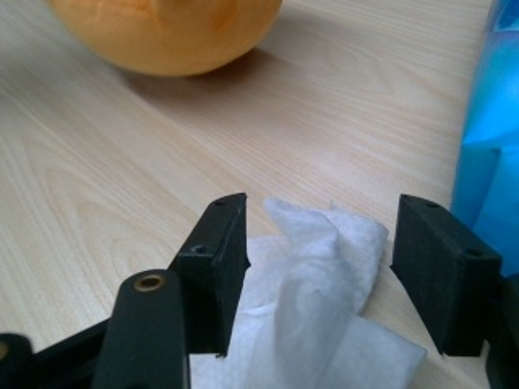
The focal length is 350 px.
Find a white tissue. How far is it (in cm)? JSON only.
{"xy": [313, 357], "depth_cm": 10.9}
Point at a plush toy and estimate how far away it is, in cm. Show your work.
Position in the image: (159, 36)
Edge pixels: (78, 38), (261, 38)
Span in the image = 261 - 78 = 183 px
Real span: about 9.8 cm
Depth = focal length * real span / span in the image = 350 * 9.8 / 183 = 18.7 cm
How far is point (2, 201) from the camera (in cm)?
20.1
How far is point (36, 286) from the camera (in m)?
0.164
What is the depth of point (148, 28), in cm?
17.1
